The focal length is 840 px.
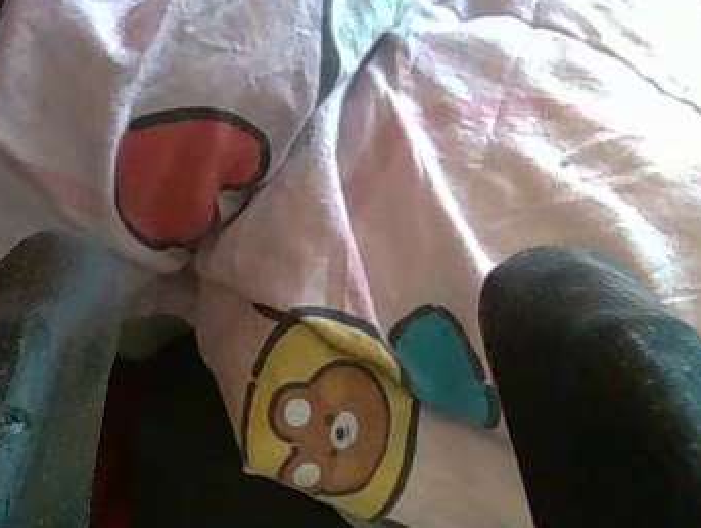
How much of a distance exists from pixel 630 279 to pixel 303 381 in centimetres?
20.6

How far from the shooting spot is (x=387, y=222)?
304 mm

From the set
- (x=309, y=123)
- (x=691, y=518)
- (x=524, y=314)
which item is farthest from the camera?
(x=309, y=123)

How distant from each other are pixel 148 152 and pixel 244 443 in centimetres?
10.8

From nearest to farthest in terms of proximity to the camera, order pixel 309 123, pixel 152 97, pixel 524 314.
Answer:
pixel 524 314 < pixel 152 97 < pixel 309 123

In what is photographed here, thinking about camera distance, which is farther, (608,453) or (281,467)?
(281,467)

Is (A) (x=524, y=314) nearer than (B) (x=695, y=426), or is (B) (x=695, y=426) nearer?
(B) (x=695, y=426)

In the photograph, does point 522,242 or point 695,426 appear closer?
point 695,426

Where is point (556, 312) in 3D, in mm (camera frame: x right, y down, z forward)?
(21, 5, 90)

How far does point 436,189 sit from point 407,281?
3.6 cm

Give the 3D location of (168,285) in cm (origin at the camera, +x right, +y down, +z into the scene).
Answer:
(-8.5, 1.0, 37.7)

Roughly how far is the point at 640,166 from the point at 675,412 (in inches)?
10.42

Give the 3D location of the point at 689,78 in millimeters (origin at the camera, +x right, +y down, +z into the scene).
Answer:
(140, -77, 360)

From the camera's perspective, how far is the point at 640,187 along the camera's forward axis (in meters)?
0.313

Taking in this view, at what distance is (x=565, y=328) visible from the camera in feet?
0.285

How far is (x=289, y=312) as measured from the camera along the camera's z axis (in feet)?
0.961

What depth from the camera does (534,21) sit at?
0.362 meters

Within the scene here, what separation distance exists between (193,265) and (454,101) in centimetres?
12.5

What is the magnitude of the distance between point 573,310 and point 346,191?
223 millimetres

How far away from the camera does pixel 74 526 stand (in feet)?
0.247

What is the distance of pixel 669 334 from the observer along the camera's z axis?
80mm

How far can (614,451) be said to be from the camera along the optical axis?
0.247ft

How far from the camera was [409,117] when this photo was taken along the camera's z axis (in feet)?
1.052
